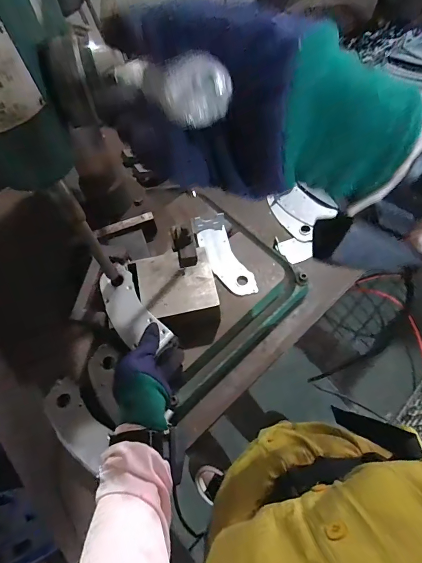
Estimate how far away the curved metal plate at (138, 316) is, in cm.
55.2
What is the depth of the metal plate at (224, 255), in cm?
67.1
